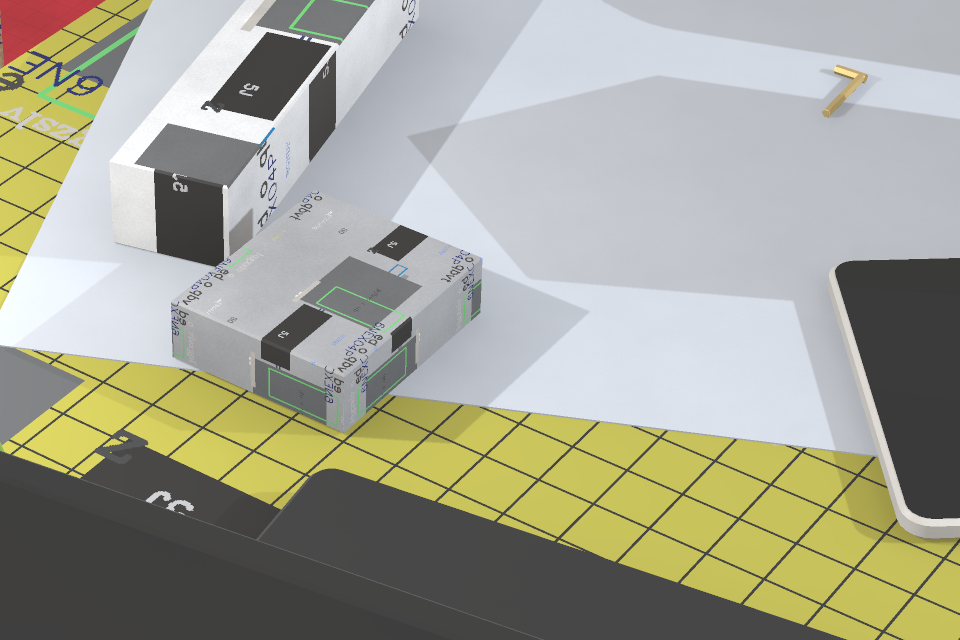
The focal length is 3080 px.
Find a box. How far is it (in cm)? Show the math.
Position in the image: (327, 309)
Endpoints: (223, 261), (432, 354)
Apparent size = sqrt((432 - 223)^2 + (354 - 261)^2) = 229 px
Actual size ≈ 7.9 cm
Distance = focal length * actual size / apparent size = 3080 * 7.9 / 229 = 106.3 cm
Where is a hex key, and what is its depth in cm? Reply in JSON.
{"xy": [848, 90], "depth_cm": 120.6}
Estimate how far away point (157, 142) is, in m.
1.10
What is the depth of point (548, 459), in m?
1.02
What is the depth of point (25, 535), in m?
0.70
